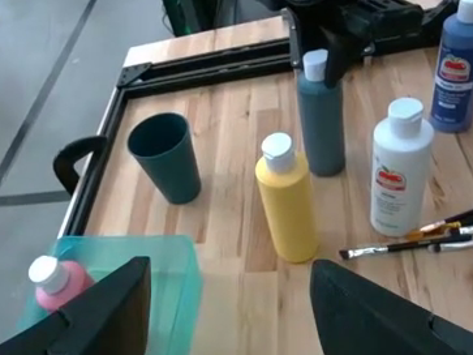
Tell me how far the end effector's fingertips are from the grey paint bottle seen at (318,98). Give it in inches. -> about 15.3 in
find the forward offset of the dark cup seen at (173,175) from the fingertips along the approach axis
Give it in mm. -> about 420 mm
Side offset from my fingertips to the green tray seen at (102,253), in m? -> 0.127 m left
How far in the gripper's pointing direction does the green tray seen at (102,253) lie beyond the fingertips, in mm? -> about 378 mm
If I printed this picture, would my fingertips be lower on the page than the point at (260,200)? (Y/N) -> Y
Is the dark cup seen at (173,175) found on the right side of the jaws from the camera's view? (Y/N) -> N
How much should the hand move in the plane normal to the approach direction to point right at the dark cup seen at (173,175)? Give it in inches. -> 1.5 in left / 3.3 in down
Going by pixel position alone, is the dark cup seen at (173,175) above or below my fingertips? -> above
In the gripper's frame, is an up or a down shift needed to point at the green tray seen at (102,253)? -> down
